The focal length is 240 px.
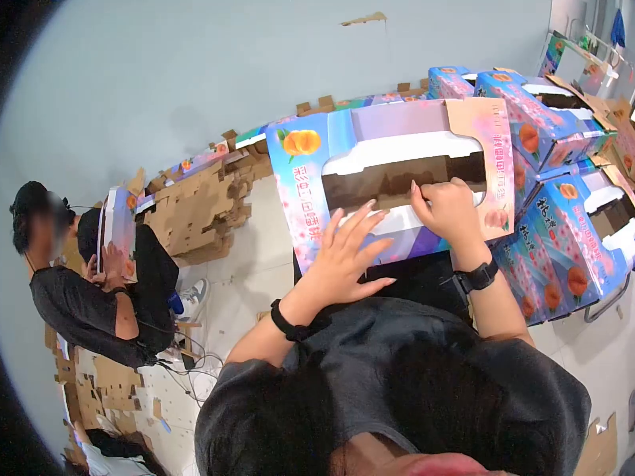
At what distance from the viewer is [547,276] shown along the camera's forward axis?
1.094 feet

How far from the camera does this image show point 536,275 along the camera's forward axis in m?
0.375

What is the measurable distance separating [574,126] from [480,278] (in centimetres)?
36.3

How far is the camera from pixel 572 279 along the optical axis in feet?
0.818

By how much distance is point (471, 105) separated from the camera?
0.275 m

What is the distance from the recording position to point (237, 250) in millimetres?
1256

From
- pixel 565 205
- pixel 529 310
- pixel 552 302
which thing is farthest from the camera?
pixel 529 310

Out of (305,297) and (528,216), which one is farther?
(528,216)

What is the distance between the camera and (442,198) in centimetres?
31.0

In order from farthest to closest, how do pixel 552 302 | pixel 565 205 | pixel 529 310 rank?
pixel 529 310
pixel 552 302
pixel 565 205

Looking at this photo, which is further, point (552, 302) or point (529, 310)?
point (529, 310)

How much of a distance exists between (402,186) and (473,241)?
0.175 metres

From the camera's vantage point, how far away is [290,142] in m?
0.327

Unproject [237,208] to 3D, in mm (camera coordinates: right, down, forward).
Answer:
(-464, -164, 1348)

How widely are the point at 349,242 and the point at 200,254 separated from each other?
117.5cm

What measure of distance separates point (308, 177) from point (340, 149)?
6.0cm

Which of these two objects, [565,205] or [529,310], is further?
[529,310]

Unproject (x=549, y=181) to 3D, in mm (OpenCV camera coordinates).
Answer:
(425, -108, 288)

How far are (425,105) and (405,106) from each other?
3.1 cm

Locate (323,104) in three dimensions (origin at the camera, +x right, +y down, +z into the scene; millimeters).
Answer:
(15, -776, 1268)

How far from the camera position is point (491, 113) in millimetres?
275

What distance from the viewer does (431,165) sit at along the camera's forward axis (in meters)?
0.408

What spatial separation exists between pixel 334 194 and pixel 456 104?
267mm
